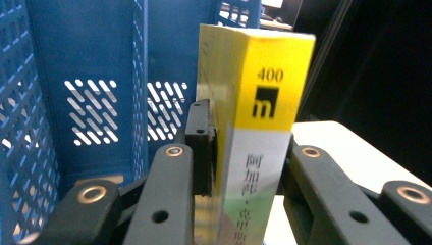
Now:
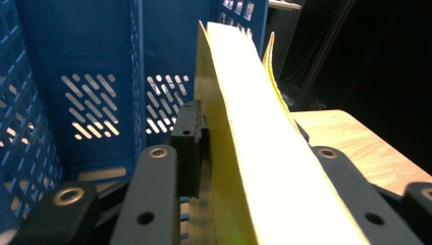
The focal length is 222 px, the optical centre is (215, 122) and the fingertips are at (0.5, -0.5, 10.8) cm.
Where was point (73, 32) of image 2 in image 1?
[79, 38]
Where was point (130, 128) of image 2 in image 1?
[130, 134]
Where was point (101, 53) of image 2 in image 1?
[104, 59]
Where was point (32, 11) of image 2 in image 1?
[41, 18]
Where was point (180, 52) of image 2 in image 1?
[180, 59]
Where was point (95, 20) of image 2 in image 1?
[99, 27]
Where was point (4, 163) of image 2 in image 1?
[8, 157]
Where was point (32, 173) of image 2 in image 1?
[32, 172]
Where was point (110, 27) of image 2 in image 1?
[114, 33]
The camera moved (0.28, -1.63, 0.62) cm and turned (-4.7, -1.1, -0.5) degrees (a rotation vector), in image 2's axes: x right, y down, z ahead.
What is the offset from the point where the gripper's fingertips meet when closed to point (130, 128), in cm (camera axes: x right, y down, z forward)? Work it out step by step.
In image 1: (130, 134)
Lens distortion: small
Corrected for the turn = (130, 134) rotated by (4.7, 1.1, 0.5) degrees = (135, 115)
Parallax in y = 115 − 128 = -13 px
Pixels from centre = 115 − 122 = -7 px
Depth = (focal length × move down − pixels from centre × move ahead) / parallax = (222 × (-1.63) − (-7) × 0.62) / (-13) = (-361.86 − (-4.34)) / (-13) = -357.52 / (-13) = 27.5 cm
Right of the camera = (x − centre x) × depth / focal length = (130 − 215) × 27.5 / 222 = -10.5 cm
Down from the camera = (y − centre y) × depth / focal length = (128 − 122) × 27.5 / 222 = 0.7 cm
From the fingertips = (right, down, depth) − fingertips = (-10.5, 0.7, 27.5) − (0.5, -0.5, 10.8) = (-11.0, 1.2, 16.7) cm
Between the fingers? no
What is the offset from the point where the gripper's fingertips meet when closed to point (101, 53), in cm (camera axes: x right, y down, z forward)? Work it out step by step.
In image 1: (104, 59)
Lens distortion: small
Corrected for the turn = (104, 59) rotated by (4.7, 1.1, 0.5) degrees = (107, 39)
Parallax in y = 39 − 53 = -14 px
Pixels from centre = 39 − 122 = -83 px
Depth = (focal length × move down − pixels from centre × move ahead) / parallax = (222 × (-1.63) − (-83) × 0.62) / (-14) = (-361.86 − (-51.46)) / (-14) = -310.4 / (-14) = 22.2 cm
Right of the camera ≈ -11.6 cm
Down from the camera ≈ -6.9 cm
From the fingertips = (right, down, depth) − fingertips = (-11.6, -6.9, 22.2) − (0.5, -0.5, 10.8) = (-12.1, -6.4, 11.4) cm
Between the fingers? no
